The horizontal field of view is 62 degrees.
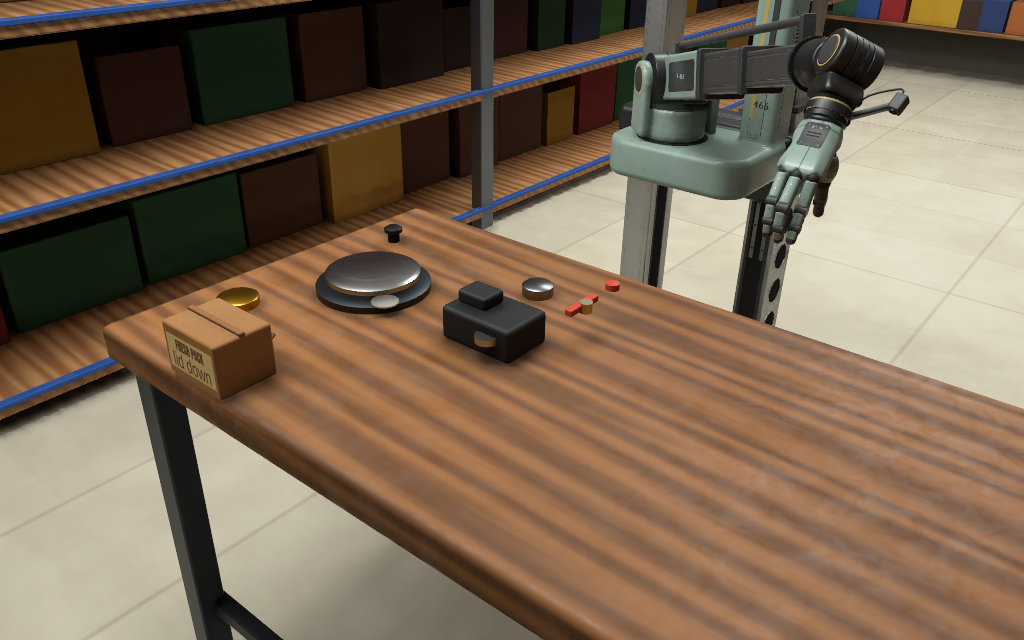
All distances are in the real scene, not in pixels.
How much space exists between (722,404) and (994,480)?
1.056ft

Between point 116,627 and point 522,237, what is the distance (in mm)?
2281

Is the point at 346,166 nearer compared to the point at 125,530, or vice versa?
the point at 125,530

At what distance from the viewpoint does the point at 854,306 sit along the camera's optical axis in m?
3.091

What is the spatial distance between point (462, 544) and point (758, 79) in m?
0.946

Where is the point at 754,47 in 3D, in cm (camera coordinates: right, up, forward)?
(41.5, 46.6, 144.8)

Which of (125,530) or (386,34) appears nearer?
(125,530)

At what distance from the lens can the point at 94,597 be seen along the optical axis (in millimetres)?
1825

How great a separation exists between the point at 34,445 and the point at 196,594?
107.7 cm

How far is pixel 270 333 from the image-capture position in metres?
1.136

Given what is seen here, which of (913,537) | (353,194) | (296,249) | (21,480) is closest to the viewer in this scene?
(913,537)

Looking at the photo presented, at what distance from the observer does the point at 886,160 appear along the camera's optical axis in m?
4.652

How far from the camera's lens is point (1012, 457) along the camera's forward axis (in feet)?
3.363

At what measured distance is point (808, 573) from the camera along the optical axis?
0.852m

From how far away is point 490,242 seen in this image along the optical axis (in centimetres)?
158.5

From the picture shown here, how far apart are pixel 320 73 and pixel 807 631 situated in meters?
2.919

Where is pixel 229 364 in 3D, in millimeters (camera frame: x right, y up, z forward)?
(-366, -58, 1098)

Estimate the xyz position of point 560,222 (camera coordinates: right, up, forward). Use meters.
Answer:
(0.216, 0.435, 3.778)

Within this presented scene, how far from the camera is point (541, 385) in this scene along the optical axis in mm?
1152

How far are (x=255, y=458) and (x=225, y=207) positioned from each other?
120.1cm

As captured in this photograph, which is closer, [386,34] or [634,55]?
[386,34]

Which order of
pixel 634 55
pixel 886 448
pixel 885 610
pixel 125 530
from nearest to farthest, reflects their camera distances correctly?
pixel 885 610 < pixel 886 448 < pixel 125 530 < pixel 634 55

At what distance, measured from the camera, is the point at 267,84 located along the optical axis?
307.5 cm
